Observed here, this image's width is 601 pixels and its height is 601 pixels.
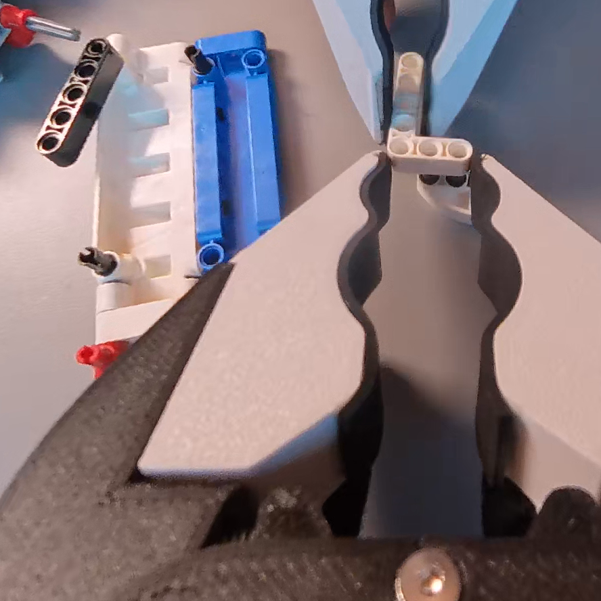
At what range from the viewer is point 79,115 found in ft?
0.538

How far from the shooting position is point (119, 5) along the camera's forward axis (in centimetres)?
19.9

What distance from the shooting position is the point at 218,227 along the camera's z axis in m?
0.163

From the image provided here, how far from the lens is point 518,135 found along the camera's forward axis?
15.9cm

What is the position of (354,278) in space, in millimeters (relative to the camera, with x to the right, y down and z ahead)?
(11, -5, 102)

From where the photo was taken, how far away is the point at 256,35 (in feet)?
0.575

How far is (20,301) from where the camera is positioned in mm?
180

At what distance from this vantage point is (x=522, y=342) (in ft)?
0.251

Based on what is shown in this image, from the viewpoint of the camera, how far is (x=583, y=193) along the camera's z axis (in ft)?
0.495

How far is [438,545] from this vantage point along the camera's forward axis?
0.184 feet
